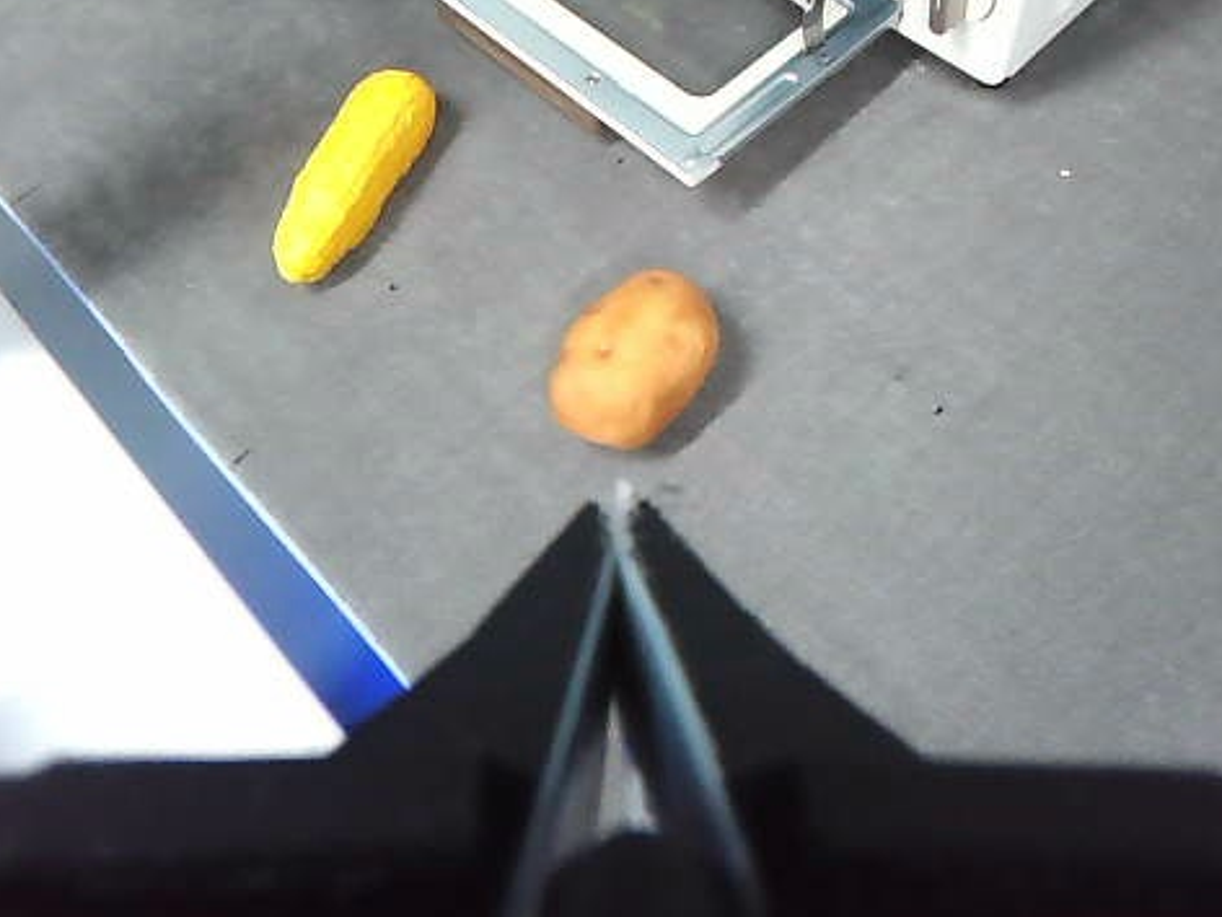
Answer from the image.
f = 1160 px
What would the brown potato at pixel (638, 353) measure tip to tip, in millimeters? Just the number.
87
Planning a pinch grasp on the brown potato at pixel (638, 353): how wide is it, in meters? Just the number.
0.061
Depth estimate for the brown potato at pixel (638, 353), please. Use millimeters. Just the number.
504
